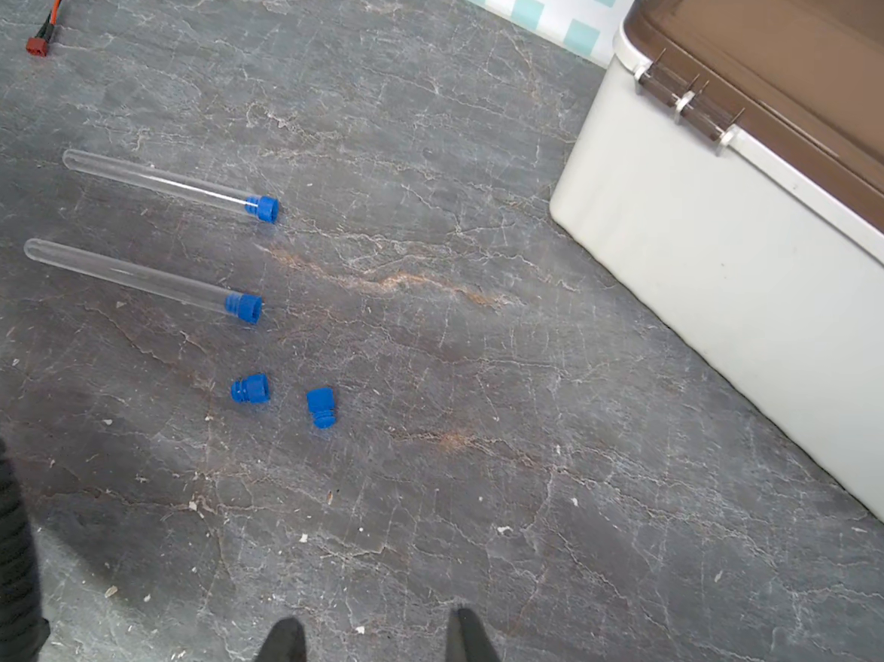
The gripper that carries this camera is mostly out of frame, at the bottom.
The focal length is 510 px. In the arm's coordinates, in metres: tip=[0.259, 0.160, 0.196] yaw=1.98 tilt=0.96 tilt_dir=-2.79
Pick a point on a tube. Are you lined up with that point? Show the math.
Tube: pixel (142, 278)
Going straight down, the gripper lands at: (343, 660)
Gap right in the picture ~ -0.142 m
Gap up in the picture ~ 0.212 m
Picture right, in the arm's axes = (cos(yaw), sin(yaw)) = (cos(1.98), sin(1.98)) = (-0.398, 0.917)
Picture up, in the arm's axes = (-sin(yaw), cos(yaw)) = (-0.917, -0.398)
Move = gap right * picture right + gap up * picture up = -0.142 * (-0.398, 0.917) + 0.212 * (-0.917, -0.398) = (-0.138, -0.215) m
Target = tip + move = (0.259, 0.160) + (-0.138, -0.215) = (0.121, -0.055) m
Length of the move = sqrt((-0.138)**2 + (-0.215)**2) = 0.255 m
Lined up (within 0.02 m)? 0.255 >= 0.02, so no
